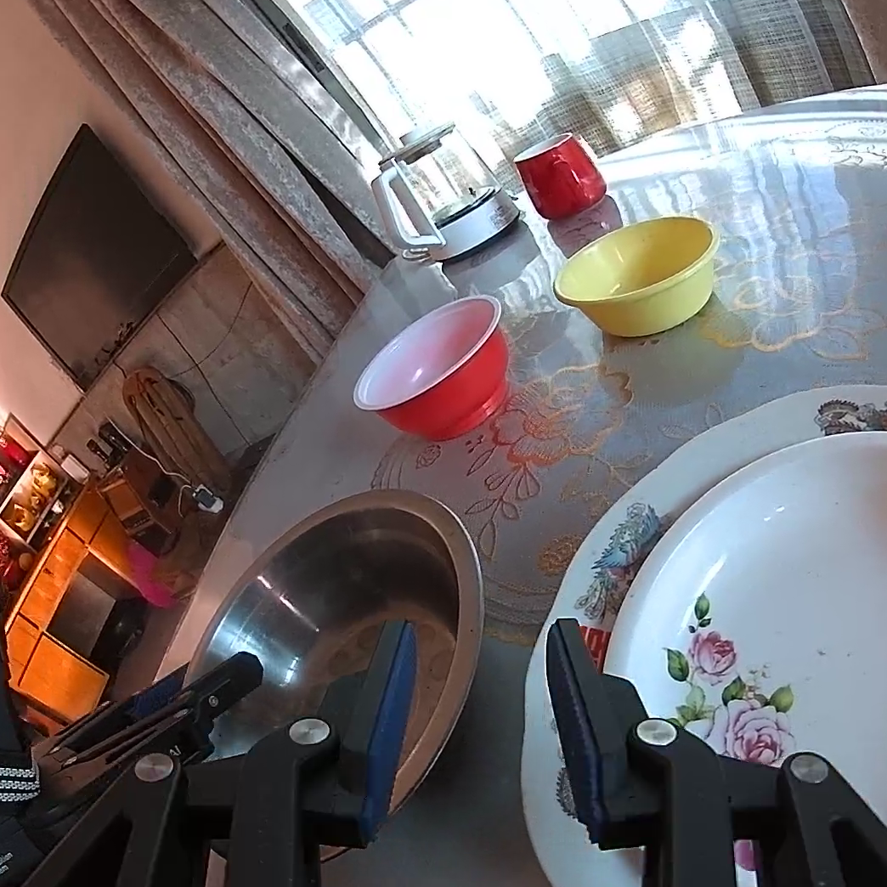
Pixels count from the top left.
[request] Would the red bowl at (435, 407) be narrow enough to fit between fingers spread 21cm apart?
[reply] Yep.
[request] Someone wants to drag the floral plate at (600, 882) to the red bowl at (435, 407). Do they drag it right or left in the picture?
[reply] Left.
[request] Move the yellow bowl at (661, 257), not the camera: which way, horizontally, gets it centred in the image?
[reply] Left.
